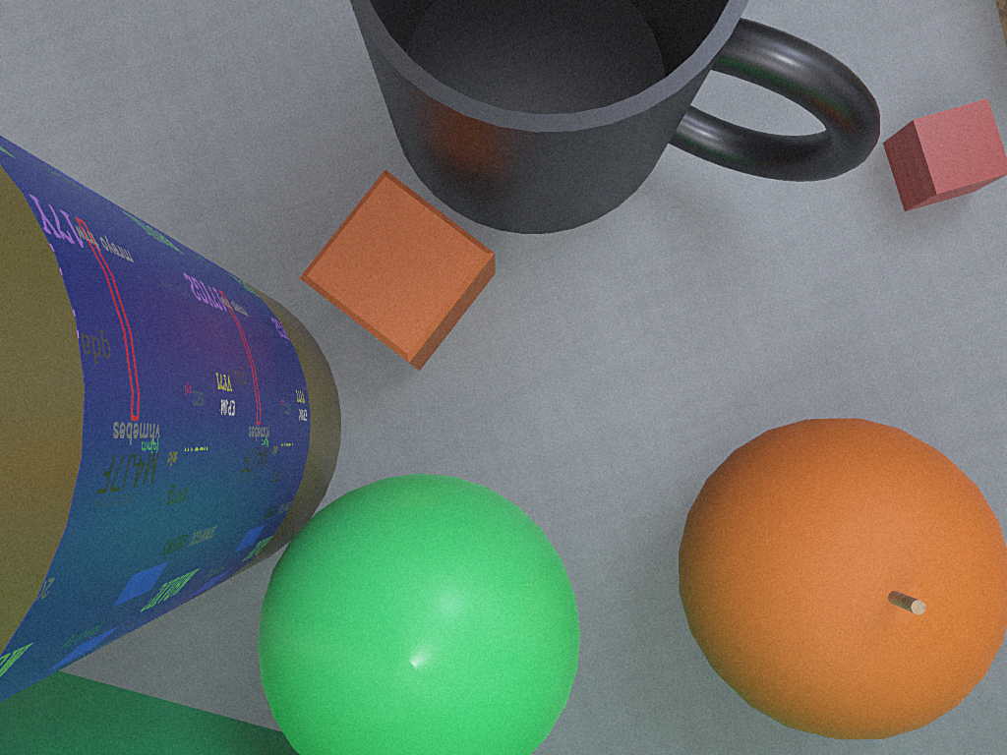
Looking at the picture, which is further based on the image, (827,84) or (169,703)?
(169,703)

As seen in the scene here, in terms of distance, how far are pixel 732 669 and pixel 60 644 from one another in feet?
0.435

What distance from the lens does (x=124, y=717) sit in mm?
221

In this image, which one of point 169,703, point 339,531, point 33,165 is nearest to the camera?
point 33,165

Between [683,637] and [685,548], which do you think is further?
[683,637]

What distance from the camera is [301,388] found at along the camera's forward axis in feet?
0.645

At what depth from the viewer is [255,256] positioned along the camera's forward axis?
0.245 meters

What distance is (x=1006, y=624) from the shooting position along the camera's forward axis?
19.0 centimetres

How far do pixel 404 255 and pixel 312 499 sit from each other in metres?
0.060

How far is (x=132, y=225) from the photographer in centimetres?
13.2

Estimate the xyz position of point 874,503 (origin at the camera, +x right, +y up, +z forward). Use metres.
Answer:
(0.069, -0.024, 0.184)

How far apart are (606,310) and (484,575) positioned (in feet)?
0.287

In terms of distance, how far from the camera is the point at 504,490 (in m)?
0.241

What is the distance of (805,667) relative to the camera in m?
0.184

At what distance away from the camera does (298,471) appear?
19.6 cm

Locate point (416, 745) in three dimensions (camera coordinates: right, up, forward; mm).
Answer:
(-16, -66, 175)

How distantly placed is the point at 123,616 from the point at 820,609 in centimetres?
12.1
